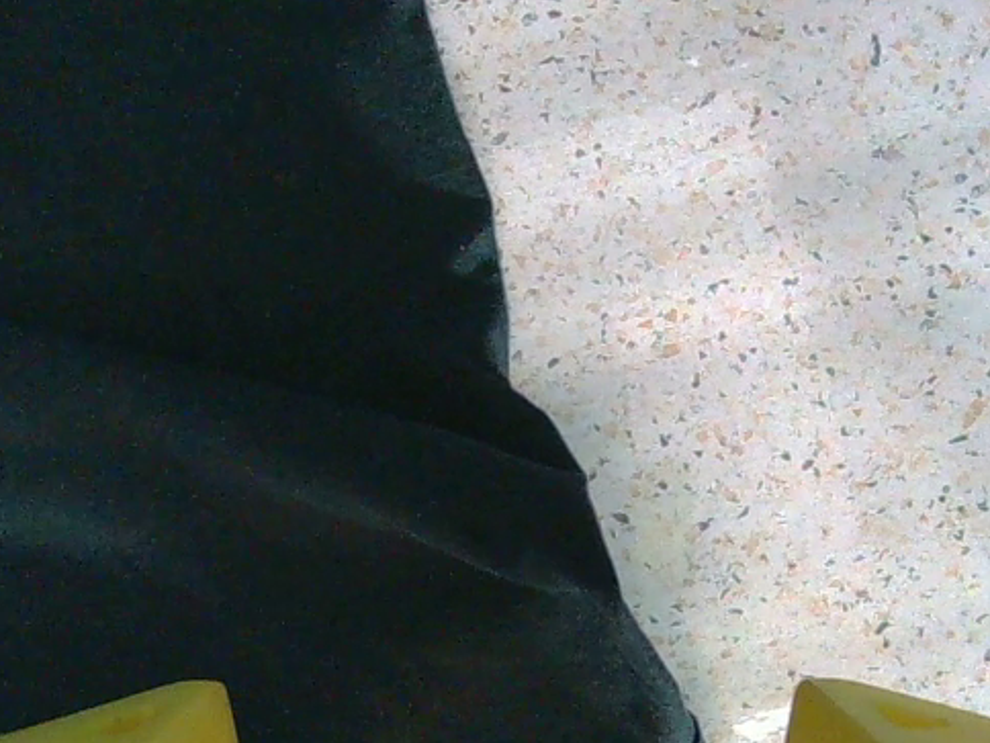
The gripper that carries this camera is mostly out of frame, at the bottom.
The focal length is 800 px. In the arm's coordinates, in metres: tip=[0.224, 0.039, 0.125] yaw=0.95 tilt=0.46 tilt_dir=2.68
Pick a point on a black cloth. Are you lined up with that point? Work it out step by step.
Black cloth: at (183, 420)
Where the gripper would land: (542, 555)
Offset right in the picture ≈ -0.085 m
Offset up in the picture ≈ 0.034 m
Picture right, in the arm's axes = (cos(yaw), sin(yaw)) = (cos(0.95), sin(0.95)) = (0.582, 0.813)
Picture up, in the arm's axes = (-sin(yaw), cos(yaw)) = (-0.813, 0.582)
Move = offset right × picture right + offset up × picture up = -0.085 × (0.582, 0.813) + 0.034 × (-0.813, 0.582) = (-0.077, -0.049) m
New position = tip + move = (0.224, 0.039) + (-0.077, -0.049) = (0.147, -0.010) m
Distance to move = √((-0.077)² + (-0.049)²) = 0.091 m
Lined up (within 0.02 m)? 0.091 ≥ 0.02, so no
